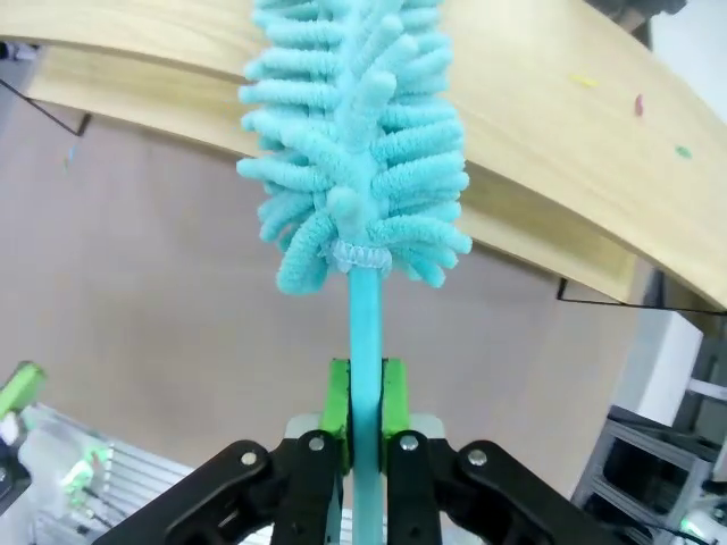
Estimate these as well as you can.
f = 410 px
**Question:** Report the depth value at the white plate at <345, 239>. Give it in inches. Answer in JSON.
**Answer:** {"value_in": null}

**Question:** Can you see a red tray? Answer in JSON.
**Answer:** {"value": false}

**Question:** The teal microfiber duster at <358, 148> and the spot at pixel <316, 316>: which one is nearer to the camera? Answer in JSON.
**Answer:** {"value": "teal microfiber duster at <358, 148>"}

